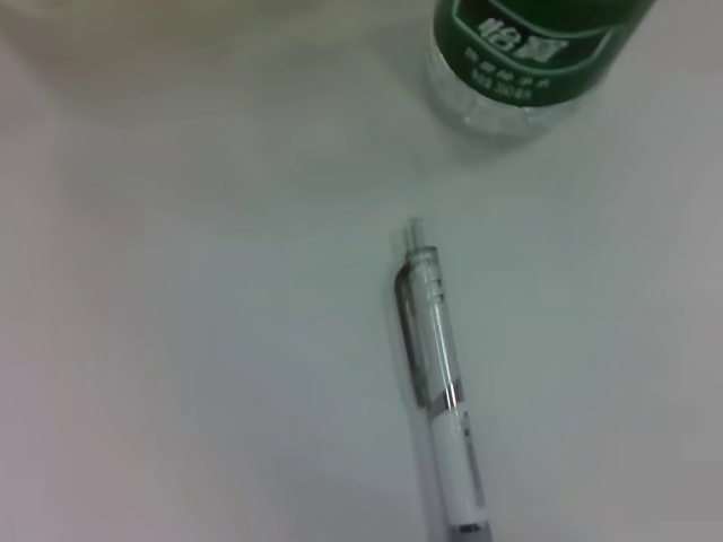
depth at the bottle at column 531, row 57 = 187 millimeters.
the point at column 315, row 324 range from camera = 222 millimeters.
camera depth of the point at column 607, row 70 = 210 millimeters.
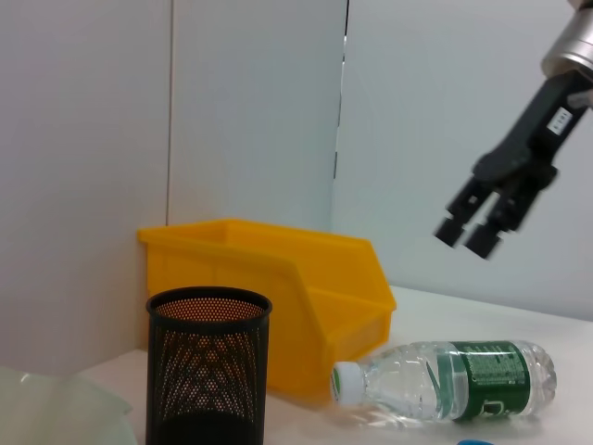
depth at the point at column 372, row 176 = 888 millimeters.
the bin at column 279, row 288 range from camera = 458 millimeters.
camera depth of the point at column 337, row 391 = 426 millimeters.
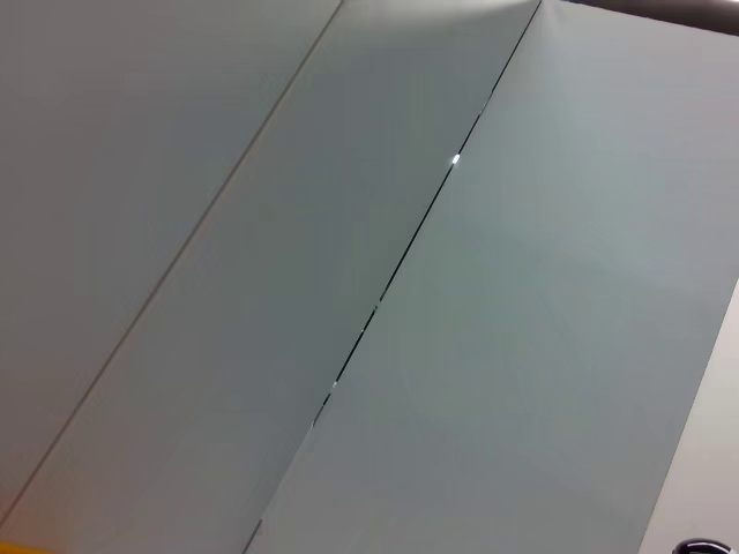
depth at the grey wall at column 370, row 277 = 896 millimeters.
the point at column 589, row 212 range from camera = 942 millimeters.
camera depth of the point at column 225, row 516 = 776 millimeters.
